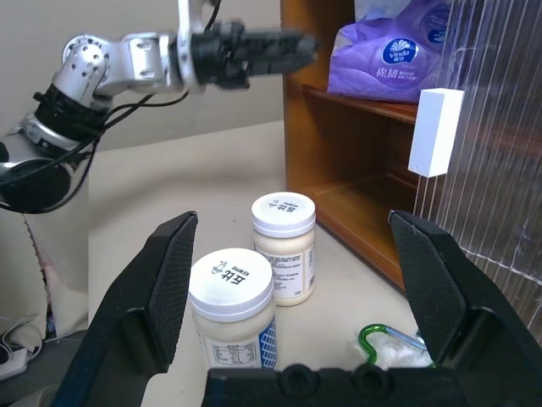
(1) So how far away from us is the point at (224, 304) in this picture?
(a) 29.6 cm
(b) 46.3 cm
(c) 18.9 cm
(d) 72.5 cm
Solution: c
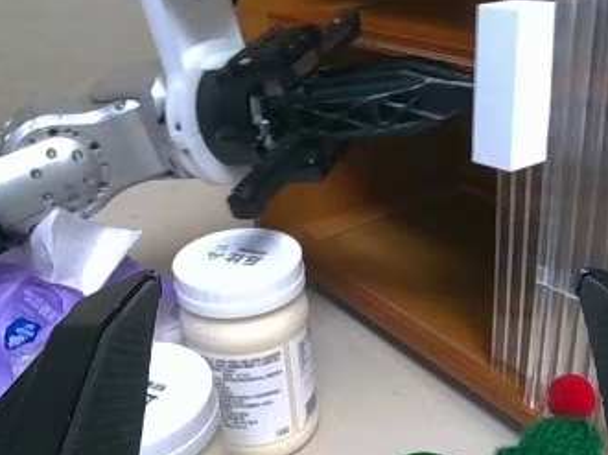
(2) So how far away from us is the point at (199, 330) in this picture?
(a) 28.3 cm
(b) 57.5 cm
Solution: a
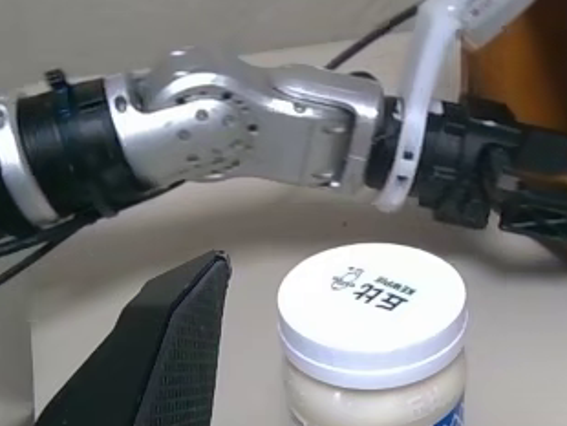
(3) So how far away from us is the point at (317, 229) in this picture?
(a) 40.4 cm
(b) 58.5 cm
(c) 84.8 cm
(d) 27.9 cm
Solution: a
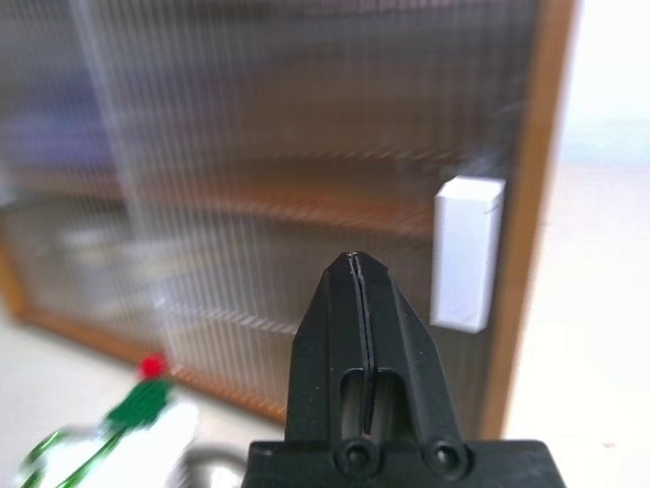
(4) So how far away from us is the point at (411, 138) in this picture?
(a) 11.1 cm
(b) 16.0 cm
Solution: b
